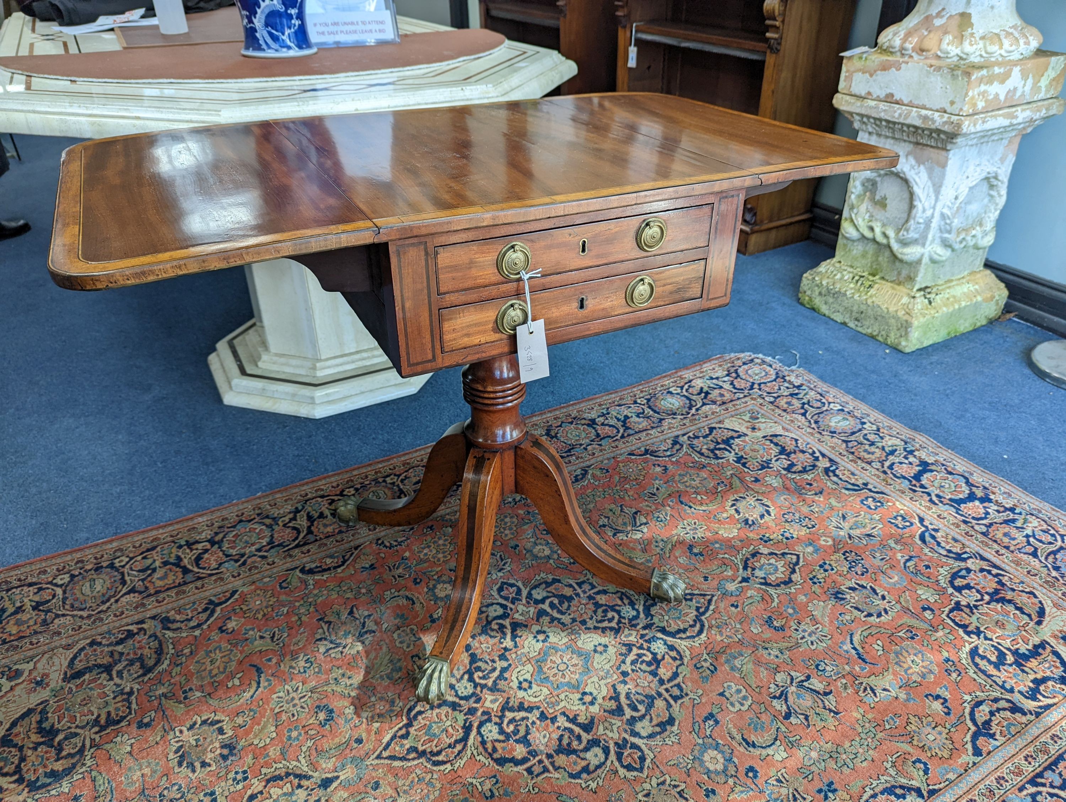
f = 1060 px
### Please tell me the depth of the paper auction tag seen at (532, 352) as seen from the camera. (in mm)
1219 mm

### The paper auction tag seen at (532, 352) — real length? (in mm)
69 mm

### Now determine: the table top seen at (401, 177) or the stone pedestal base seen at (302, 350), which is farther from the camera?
the stone pedestal base

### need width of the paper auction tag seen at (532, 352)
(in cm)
3.3 cm

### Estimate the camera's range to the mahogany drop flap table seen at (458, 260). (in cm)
114.3 cm

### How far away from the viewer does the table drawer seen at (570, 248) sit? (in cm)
119.7 cm

